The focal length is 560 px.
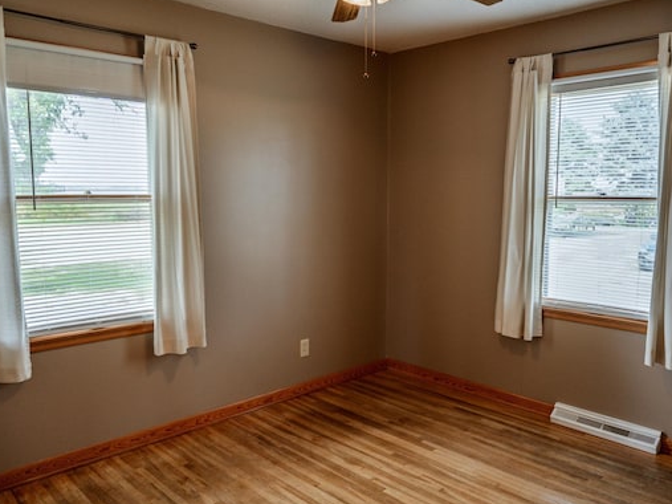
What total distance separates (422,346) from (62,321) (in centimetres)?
265

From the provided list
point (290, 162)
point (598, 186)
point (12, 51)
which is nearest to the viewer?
point (12, 51)

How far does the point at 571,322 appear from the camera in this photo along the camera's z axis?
11.8 feet

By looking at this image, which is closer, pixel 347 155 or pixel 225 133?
pixel 225 133

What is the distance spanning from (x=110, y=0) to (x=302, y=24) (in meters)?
1.23

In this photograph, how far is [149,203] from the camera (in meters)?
3.32

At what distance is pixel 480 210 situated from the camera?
4.03 m

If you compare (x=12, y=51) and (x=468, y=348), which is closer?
(x=12, y=51)

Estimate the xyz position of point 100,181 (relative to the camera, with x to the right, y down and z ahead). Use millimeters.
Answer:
(-1300, -392, 3144)

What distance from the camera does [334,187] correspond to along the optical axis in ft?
14.2

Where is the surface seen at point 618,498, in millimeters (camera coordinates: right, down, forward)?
(1423, 1239, 2733)

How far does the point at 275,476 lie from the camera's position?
3.02 m

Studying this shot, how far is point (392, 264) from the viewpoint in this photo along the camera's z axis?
186 inches

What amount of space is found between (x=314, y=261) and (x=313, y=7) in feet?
5.84

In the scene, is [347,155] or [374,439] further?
[347,155]

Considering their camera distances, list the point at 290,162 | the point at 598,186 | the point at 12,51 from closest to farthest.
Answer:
the point at 12,51, the point at 598,186, the point at 290,162

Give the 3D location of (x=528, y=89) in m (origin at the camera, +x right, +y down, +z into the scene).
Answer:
(1.26, -1.07, 3.59)

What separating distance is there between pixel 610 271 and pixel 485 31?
185cm

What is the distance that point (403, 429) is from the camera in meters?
3.60

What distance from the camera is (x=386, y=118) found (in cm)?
463

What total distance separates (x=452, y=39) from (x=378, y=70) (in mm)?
694

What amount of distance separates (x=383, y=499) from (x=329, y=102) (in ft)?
9.14

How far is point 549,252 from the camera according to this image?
3.67m
